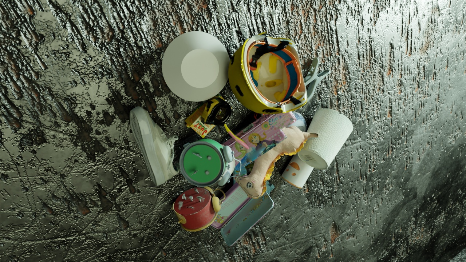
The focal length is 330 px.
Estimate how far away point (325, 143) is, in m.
1.018
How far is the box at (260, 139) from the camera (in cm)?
96.6
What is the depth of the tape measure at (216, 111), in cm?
87.5
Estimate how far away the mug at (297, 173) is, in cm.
116.1
